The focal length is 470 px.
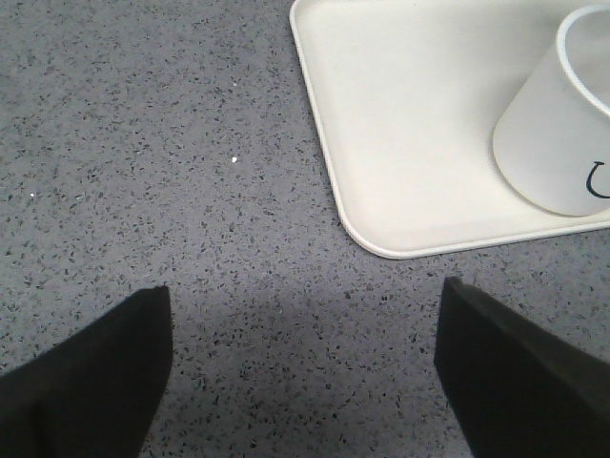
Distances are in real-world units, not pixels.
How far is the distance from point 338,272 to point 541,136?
0.135 meters

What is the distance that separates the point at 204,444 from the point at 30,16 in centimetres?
29.8

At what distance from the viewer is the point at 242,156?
289 mm

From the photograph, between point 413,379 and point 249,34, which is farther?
point 249,34

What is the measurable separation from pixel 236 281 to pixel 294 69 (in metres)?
0.158

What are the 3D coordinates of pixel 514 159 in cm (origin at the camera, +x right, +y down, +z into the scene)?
(12.7, -2.9, 28.7)

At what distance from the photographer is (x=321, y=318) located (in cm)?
24.8

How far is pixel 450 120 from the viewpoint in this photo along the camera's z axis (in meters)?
0.319

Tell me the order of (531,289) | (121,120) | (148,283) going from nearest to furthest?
(148,283)
(531,289)
(121,120)

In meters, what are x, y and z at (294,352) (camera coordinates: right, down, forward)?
(-0.006, 0.074, 0.238)

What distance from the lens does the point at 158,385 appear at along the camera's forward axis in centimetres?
10.0

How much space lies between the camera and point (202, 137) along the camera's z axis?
11.51 inches

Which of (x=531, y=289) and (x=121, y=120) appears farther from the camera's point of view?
(x=121, y=120)

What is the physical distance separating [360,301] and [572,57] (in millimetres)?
180

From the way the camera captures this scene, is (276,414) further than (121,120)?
No

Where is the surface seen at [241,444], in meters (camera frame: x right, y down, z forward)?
(-0.030, 0.109, 0.217)

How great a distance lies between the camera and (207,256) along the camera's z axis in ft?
0.843

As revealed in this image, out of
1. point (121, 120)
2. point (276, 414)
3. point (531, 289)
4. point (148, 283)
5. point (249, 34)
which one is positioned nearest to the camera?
point (276, 414)

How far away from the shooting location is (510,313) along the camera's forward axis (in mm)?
95

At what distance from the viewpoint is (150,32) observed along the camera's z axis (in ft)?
1.076

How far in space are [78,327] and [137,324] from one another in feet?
0.543

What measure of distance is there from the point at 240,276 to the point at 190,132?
100 mm

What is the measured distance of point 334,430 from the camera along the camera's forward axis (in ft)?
0.733
